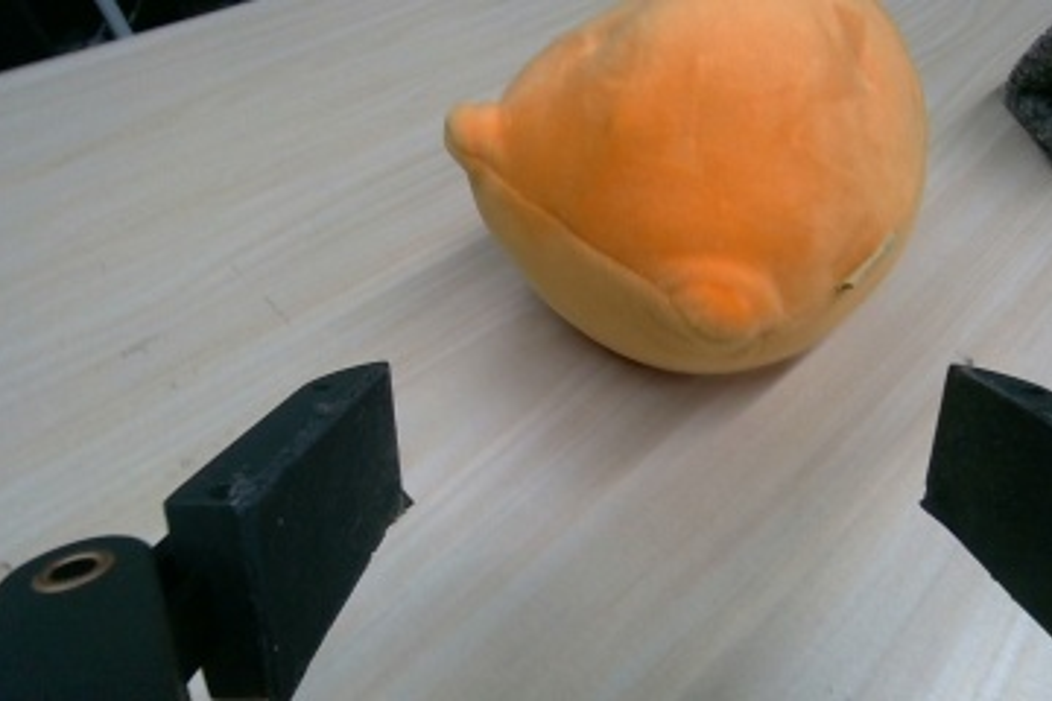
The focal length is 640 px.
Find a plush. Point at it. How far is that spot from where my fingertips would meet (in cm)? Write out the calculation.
Where the fingertips would meet: at (665, 387), depth ~ 11.2 cm
Plush: at (691, 156), depth ~ 15.1 cm
Forward = object depth - fingertip depth = 15.1 - 11.2 = 3.9 cm
Right of the fingertips ~ 1.0 cm
Down from the fingertips ~ -5.3 cm
Straight-line distance = sqrt(forward**2 + right**2 + down**2) = sqrt(3.9**2 + 1.0**2 + (-5.3)**2) = 6.7 cm
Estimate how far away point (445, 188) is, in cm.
28.7
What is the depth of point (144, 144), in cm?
31.2
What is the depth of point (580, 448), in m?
0.200
